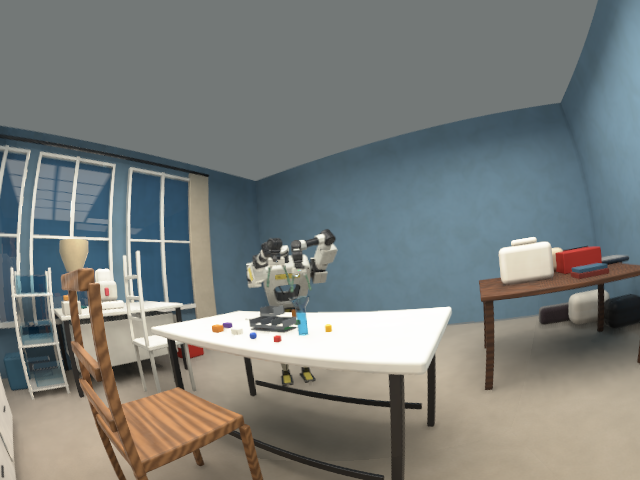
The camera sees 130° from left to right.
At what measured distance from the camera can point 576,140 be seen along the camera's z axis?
2.656 metres

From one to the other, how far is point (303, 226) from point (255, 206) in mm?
1273

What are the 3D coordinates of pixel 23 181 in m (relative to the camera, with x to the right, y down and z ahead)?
(-3.477, -0.686, 1.931)

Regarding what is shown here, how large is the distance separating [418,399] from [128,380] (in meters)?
2.811

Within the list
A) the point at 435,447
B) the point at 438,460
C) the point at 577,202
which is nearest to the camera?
the point at 438,460

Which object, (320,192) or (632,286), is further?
(320,192)

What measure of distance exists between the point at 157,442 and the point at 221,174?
4923mm

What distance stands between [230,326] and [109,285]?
1.906m

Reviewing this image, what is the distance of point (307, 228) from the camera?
5.077 metres

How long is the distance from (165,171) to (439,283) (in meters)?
4.558

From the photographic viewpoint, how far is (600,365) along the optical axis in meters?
1.222

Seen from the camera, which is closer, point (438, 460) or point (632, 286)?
point (438, 460)

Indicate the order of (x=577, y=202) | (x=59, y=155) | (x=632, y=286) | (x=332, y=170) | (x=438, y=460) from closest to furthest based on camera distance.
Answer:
(x=438, y=460)
(x=632, y=286)
(x=59, y=155)
(x=577, y=202)
(x=332, y=170)

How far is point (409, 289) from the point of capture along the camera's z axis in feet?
13.383

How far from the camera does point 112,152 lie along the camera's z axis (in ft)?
10.324

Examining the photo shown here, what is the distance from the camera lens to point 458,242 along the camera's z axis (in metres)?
3.718

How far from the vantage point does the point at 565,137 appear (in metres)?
2.807

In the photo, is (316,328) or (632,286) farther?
(632,286)

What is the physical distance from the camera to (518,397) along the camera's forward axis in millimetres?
1347

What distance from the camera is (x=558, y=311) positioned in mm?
2427

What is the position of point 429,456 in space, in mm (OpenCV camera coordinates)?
(558, 1104, 1064)

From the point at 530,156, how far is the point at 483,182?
33.89 inches

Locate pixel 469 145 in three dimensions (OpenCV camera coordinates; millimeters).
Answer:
(2223, -1405, 3628)
